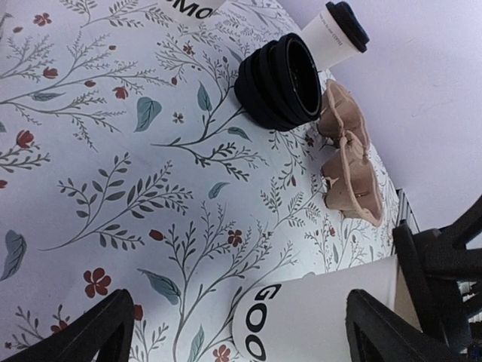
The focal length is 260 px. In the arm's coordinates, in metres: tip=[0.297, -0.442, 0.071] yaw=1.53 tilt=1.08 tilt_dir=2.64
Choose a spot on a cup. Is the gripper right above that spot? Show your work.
Cup: at (335, 37)
Where the gripper would land: (169, 301)
Offset right in the image ≈ 0.145 m
Offset up in the image ≈ 0.303 m
Image right, in the arm's axes = (cos(yaw), sin(yaw)) = (cos(1.53), sin(1.53)) = (0.041, 0.999)
Image up, in the arm's axes = (-sin(yaw), cos(yaw)) = (-0.999, 0.041)
Move = offset right · image right + offset up · image up = 0.145 · (0.041, 0.999) + 0.303 · (-0.999, 0.041) = (-0.297, 0.157) m
Goal = tip + move = (0.297, -0.442) + (-0.297, 0.157) = (0.000, -0.285) m
Distance to move = √((-0.297)² + 0.157²) = 0.336 m
Lined up (within 0.02 m)? 0.336 ≥ 0.02, so no
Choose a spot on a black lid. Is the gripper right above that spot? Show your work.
Black lid: at (342, 13)
Where the gripper would land: (169, 301)
Offset right in the image ≈ 0.131 m
Offset up in the image ≈ 0.322 m
Image right, in the arm's axes = (cos(yaw), sin(yaw)) = (cos(1.53), sin(1.53)) = (0.041, 0.999)
Image up, in the arm's axes = (-sin(yaw), cos(yaw)) = (-0.999, 0.041)
Move = offset right · image right + offset up · image up = 0.131 · (0.041, 0.999) + 0.322 · (-0.999, 0.041) = (-0.316, 0.144) m
Goal = tip + move = (0.297, -0.442) + (-0.316, 0.144) = (-0.019, -0.298) m
Distance to move = √((-0.316)² + 0.144²) = 0.347 m
Lined up (within 0.02 m)? 0.347 ≥ 0.02, so no
